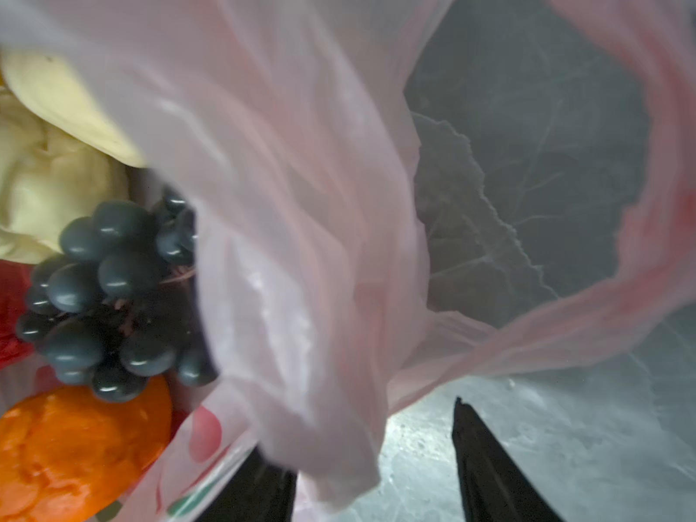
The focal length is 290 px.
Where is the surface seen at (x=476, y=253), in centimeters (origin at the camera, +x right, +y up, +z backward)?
(5.8, 0.3, -12.5)

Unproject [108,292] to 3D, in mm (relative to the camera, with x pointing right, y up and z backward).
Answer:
(-91, -11, -122)

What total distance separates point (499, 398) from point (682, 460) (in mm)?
69

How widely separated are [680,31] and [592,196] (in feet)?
0.22

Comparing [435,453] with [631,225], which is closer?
[631,225]

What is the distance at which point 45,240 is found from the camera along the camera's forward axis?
0.15 m

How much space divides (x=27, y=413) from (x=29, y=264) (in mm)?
65

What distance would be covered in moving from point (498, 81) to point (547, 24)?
29 mm

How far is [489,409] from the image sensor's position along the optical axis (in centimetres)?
12.6

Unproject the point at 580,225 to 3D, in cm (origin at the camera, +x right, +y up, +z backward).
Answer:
(9.7, 1.4, -11.3)

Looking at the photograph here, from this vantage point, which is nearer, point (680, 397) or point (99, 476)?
point (680, 397)

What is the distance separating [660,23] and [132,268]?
0.23m

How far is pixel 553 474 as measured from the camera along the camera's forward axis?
11.9cm

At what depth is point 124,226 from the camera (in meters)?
0.12

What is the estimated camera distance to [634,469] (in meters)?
0.11

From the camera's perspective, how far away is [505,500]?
0.194 feet

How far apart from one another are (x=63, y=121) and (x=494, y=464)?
20.1cm

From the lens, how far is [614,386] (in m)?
0.11

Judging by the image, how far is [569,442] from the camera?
11.7 centimetres

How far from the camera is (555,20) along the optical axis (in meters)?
0.11
